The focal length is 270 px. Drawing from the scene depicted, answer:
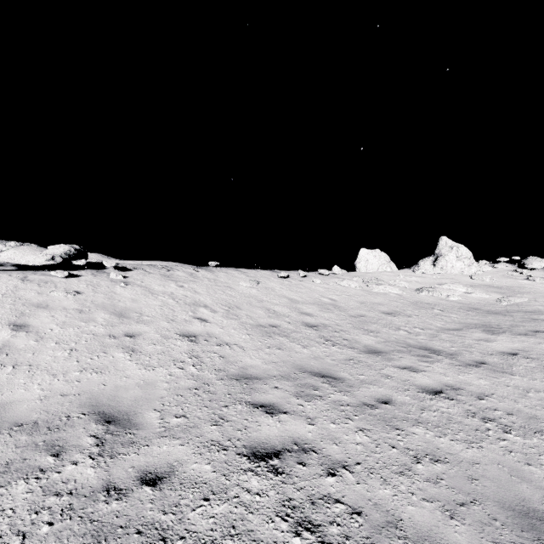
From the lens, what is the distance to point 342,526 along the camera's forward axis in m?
2.77

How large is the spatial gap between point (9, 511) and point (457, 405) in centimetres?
672

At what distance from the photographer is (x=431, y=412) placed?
500 centimetres

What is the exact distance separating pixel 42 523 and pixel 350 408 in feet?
14.0

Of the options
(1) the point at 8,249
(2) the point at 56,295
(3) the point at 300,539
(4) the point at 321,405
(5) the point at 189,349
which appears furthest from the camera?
(1) the point at 8,249

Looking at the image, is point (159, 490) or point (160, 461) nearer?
point (159, 490)

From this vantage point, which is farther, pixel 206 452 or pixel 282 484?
pixel 206 452

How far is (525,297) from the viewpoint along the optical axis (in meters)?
13.7

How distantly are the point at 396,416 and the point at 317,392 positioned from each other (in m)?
1.43

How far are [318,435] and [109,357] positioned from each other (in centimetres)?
446

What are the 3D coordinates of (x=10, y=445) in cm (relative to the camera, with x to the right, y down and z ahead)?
(-326, 217, 339)

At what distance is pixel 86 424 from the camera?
3.88 meters

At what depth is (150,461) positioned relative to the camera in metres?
3.36

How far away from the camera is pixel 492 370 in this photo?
6.94m

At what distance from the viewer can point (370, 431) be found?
14.1 feet

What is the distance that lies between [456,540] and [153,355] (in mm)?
5621

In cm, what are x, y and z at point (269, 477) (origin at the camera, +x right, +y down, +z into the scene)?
(-4, 247, 328)

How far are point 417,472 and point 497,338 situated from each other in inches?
310

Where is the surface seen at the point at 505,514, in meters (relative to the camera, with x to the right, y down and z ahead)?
(2.59, 2.69, 3.01)

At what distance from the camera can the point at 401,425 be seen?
178 inches

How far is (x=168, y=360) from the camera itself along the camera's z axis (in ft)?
19.5

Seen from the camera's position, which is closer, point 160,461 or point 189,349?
point 160,461

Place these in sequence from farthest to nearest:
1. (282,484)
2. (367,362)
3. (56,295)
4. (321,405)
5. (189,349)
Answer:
(56,295)
(367,362)
(189,349)
(321,405)
(282,484)
